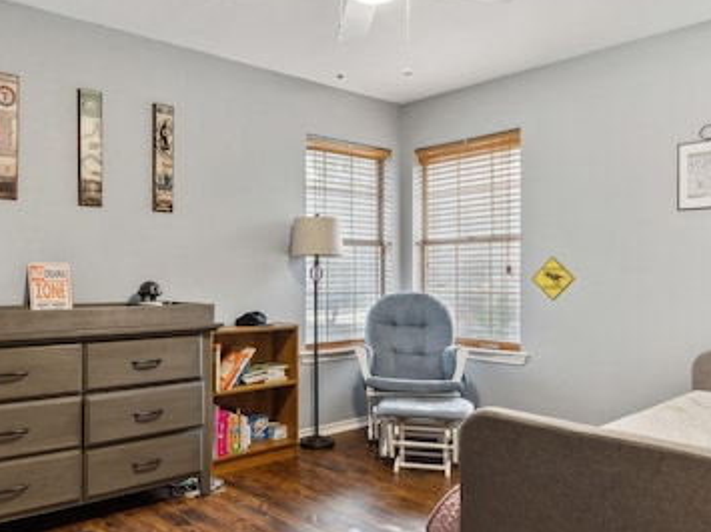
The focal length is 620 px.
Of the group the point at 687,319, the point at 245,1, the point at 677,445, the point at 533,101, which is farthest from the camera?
the point at 533,101

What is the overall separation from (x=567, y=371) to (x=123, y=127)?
10.4 ft

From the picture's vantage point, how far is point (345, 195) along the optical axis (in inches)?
189

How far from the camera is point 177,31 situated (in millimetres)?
3428

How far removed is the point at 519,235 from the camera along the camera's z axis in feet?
14.7

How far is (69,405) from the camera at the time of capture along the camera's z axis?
269cm

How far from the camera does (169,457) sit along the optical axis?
307 centimetres

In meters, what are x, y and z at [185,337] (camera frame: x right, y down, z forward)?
(-0.91, 0.38, 3.15)

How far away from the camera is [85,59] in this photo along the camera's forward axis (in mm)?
3231

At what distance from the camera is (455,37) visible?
12.2ft

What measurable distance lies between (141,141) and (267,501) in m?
2.16

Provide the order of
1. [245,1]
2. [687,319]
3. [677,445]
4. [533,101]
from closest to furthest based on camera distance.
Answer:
[677,445], [245,1], [687,319], [533,101]

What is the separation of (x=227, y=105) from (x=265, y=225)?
833mm

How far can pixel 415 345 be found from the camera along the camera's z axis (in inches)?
173

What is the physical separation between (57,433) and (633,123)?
365 centimetres

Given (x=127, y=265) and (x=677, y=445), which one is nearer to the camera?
(x=677, y=445)

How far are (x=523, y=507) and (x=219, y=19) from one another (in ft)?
9.13

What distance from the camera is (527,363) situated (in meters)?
4.38

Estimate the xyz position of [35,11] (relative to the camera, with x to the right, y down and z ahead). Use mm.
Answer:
(-1680, -1340, 3031)

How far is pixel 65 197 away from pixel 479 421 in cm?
243

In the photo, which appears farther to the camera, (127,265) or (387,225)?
(387,225)

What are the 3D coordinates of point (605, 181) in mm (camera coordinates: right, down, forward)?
(1514, -524, 4078)

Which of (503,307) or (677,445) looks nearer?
(677,445)
